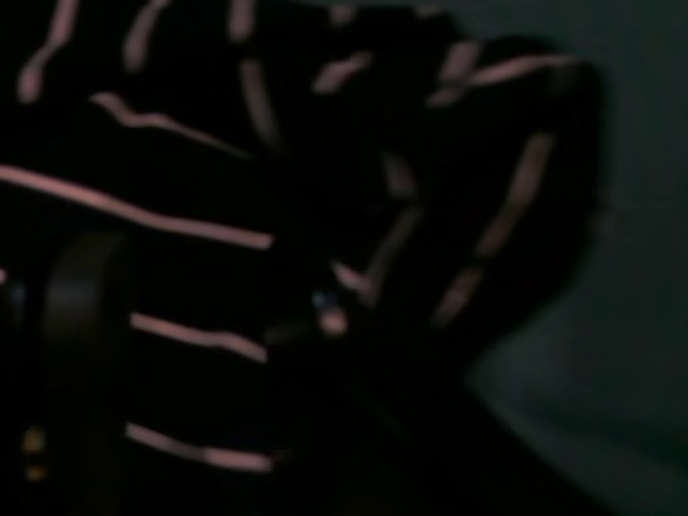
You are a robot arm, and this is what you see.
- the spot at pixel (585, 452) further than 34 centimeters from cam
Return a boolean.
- False
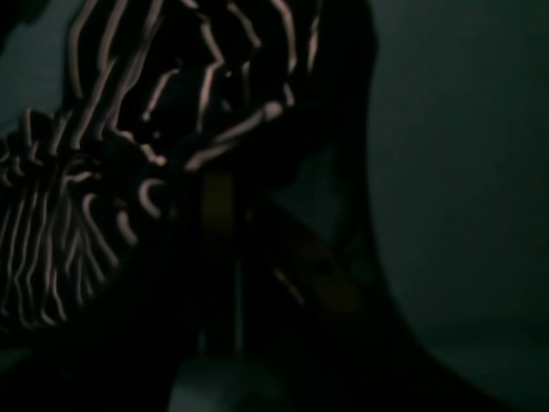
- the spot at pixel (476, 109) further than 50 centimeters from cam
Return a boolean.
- False
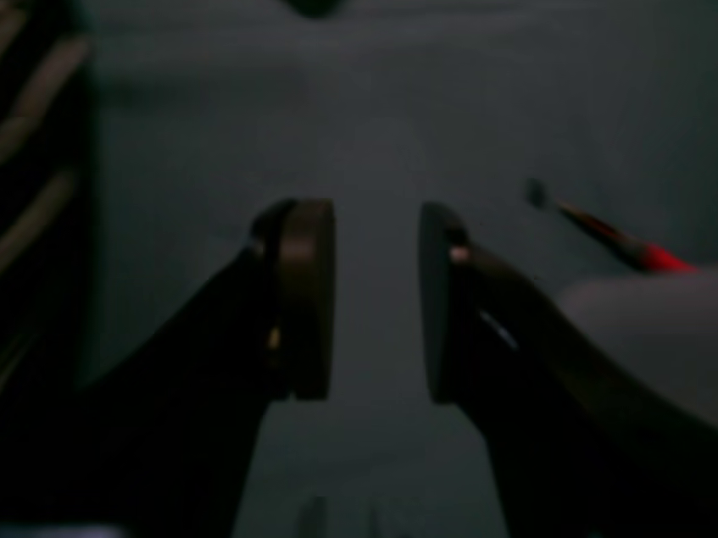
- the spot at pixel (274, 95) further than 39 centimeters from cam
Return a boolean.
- False
